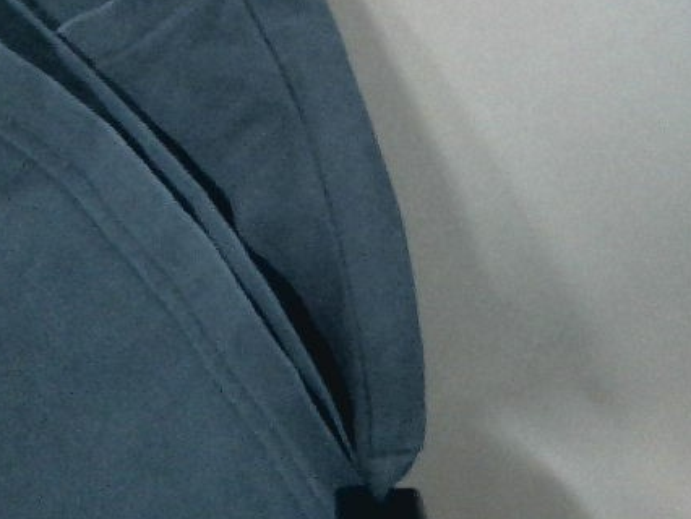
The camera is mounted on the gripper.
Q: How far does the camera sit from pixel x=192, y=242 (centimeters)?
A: 19.5
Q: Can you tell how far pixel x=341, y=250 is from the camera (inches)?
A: 7.1
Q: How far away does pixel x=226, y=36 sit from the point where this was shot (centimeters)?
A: 19.6
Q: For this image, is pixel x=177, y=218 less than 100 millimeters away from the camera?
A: nope
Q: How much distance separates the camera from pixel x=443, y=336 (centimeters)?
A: 19.5
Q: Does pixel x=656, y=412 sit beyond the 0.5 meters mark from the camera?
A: nope
